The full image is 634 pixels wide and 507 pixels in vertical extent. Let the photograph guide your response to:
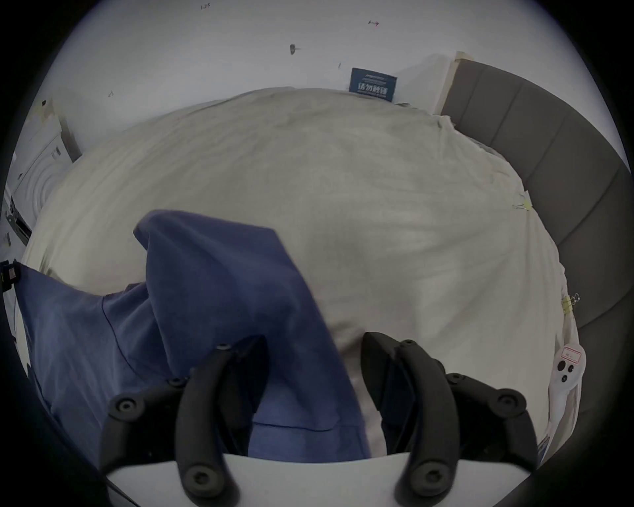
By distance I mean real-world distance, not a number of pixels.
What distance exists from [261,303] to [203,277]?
54 millimetres

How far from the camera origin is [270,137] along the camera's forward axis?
0.235 metres

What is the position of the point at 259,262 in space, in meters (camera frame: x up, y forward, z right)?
(-0.006, 0.138, -0.044)

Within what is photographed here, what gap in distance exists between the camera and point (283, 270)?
0.132 m

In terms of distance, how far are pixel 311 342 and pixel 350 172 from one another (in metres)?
0.173

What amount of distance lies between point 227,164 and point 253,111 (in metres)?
0.246

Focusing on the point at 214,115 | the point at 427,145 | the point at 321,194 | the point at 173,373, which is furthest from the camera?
the point at 214,115

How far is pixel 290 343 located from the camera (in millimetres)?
113

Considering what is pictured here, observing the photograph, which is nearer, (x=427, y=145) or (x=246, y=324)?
(x=246, y=324)

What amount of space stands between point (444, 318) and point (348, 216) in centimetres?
11.4

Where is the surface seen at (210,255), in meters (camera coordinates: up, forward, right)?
(-0.001, 0.139, -0.088)

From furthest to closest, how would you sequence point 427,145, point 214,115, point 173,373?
point 214,115, point 427,145, point 173,373

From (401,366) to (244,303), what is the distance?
107 mm

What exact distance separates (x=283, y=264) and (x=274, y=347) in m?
0.059

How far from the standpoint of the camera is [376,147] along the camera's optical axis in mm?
233

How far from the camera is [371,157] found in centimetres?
21.4

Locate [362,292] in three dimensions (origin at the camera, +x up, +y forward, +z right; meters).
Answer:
(-0.026, 0.124, 0.030)

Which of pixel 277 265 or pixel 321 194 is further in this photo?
pixel 321 194

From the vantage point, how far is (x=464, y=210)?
176mm

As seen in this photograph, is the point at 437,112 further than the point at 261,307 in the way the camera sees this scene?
Yes

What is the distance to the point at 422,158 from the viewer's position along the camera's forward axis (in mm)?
230

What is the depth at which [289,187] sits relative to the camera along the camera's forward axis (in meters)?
0.174

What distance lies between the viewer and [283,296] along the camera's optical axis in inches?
4.88
